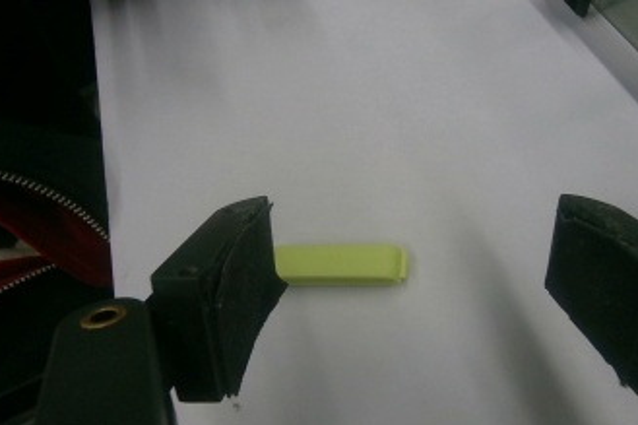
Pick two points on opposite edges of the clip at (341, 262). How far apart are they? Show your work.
Physical span ≈ 1.4 cm
Opposite edges: (341, 245), (341, 284)
Apparent span = 284 - 245 = 39 px
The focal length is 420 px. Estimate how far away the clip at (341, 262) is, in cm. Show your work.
Depth = focal length × physical span / apparent span = 420 × 1.4 / 39 = 15.1 cm
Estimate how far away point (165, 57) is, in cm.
25.1
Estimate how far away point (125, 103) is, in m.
0.24
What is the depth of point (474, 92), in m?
0.18
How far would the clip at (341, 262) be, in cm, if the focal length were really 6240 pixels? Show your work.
Depth = focal length × physical span / apparent span = 6240 × 1.4 / 39 = 224.0 cm
